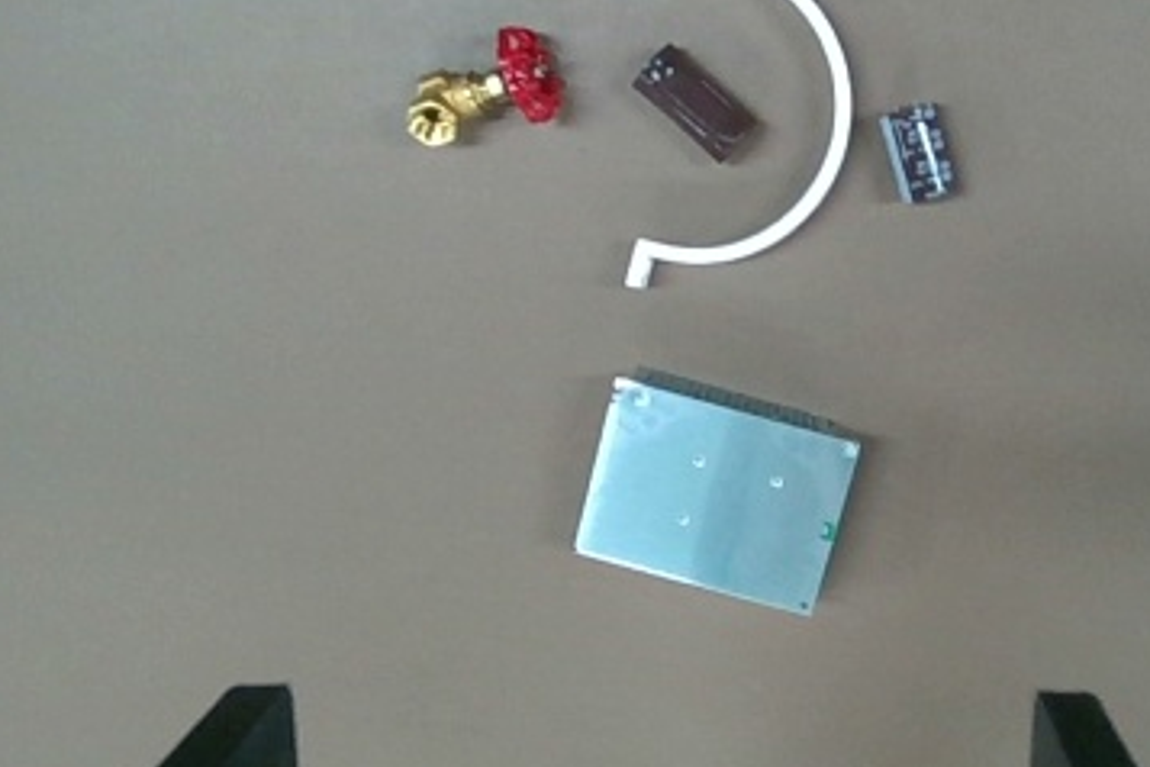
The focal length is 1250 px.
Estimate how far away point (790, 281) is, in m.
0.669
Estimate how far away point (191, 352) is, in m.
0.696
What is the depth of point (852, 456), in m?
0.643
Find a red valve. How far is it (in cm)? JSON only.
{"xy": [526, 66], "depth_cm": 61.7}
